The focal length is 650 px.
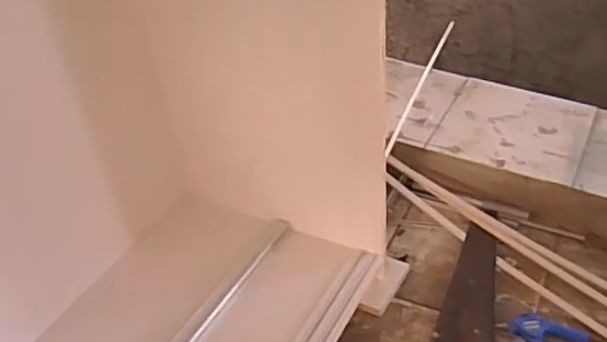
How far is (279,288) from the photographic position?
1063 mm

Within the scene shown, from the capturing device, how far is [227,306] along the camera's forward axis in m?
1.045

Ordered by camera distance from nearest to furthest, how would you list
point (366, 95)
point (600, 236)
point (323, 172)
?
1. point (366, 95)
2. point (323, 172)
3. point (600, 236)

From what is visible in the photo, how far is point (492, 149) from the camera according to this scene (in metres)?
1.281

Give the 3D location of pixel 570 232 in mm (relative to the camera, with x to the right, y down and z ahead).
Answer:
(527, 122, 1221)

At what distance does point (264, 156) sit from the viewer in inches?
44.56

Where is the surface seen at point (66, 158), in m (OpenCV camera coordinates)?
(-0.337, -0.015, 1.048)

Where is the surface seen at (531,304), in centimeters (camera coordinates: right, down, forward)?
(40.1, 23.5, 109.1)

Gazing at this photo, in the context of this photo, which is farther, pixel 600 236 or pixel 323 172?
pixel 600 236

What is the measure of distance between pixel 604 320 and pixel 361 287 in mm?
432

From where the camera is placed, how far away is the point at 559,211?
48.24 inches

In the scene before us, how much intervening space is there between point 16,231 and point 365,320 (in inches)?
20.82

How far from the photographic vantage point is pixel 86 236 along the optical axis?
108.8 centimetres

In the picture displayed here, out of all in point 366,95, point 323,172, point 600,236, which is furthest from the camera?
point 600,236

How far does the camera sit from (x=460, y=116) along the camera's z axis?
1367 millimetres

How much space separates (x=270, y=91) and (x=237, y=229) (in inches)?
10.06

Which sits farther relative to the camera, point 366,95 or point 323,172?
point 323,172

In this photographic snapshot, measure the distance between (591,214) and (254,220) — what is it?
2.101 feet

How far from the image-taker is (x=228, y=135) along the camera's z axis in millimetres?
1144

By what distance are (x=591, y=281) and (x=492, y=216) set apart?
22.4 centimetres

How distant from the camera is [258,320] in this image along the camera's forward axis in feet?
3.340

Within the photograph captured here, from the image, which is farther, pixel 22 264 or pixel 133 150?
pixel 133 150

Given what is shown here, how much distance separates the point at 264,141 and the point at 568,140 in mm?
620
